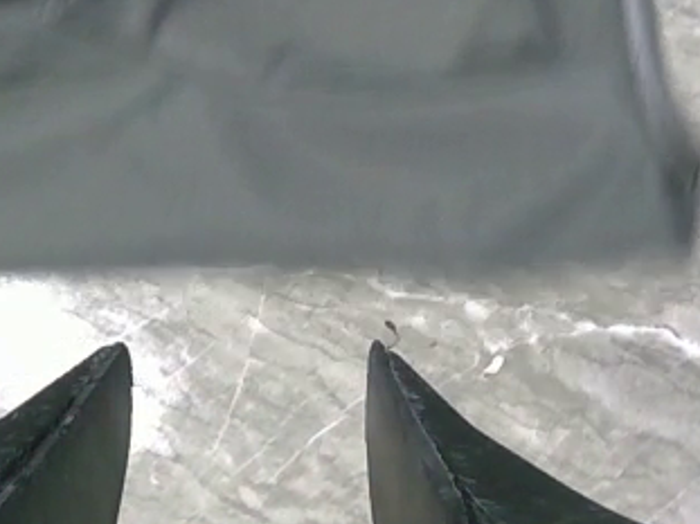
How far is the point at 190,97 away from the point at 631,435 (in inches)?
7.56

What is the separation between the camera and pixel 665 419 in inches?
11.60

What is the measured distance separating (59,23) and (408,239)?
0.157m

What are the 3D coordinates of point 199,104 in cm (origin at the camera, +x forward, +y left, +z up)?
(32.2, 5.6, 5.8)

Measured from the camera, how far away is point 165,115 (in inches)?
12.72

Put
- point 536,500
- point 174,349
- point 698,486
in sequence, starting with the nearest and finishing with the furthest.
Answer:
point 536,500
point 698,486
point 174,349

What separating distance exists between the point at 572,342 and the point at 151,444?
0.493 feet

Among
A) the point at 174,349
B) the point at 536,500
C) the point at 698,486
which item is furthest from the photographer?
the point at 174,349

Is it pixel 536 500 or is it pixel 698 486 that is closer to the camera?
pixel 536 500

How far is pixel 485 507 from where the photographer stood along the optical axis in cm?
8.3

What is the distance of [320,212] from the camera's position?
313 millimetres

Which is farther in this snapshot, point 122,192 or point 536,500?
point 122,192

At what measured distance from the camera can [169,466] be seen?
0.312m

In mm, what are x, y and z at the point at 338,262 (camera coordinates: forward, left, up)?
(311, 4, 0)

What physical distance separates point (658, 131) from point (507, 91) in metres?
0.051

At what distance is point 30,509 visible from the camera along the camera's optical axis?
8.9cm

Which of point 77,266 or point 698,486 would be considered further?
point 77,266

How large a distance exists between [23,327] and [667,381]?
0.227 metres

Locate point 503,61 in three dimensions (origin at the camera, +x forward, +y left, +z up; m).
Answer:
(0.310, -0.052, 0.069)

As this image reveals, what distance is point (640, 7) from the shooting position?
306 millimetres

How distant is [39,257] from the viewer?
0.324 metres

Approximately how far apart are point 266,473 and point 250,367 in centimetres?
3.7

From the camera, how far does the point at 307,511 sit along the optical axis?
30.5 cm
